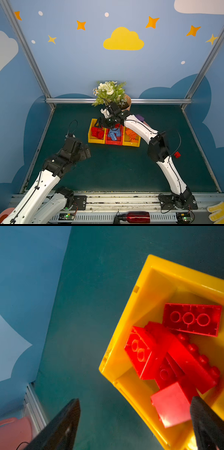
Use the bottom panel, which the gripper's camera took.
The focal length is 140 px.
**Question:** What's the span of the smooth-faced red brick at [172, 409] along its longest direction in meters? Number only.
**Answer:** 0.042

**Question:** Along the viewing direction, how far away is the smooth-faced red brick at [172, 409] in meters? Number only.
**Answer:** 0.128

